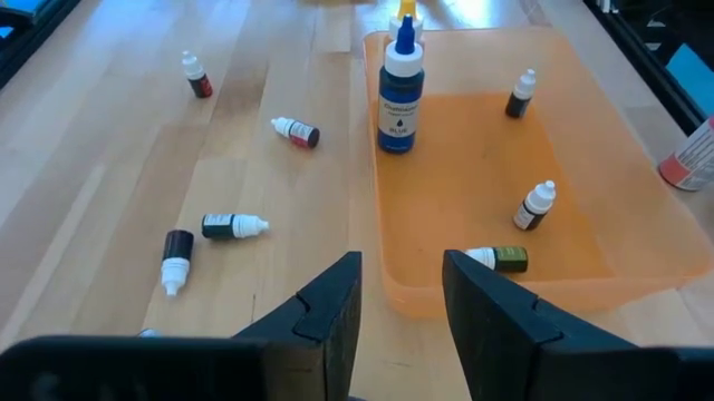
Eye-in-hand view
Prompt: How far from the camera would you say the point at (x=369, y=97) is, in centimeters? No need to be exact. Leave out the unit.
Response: 36

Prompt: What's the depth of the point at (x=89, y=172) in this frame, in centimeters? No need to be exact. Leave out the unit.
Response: 32

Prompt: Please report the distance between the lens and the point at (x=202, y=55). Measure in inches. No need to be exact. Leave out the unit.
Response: 17

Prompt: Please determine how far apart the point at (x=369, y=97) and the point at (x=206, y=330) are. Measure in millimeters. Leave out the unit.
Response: 251

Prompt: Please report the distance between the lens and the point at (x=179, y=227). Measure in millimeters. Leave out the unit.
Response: 287

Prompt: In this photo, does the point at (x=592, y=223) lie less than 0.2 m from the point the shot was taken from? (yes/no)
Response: No

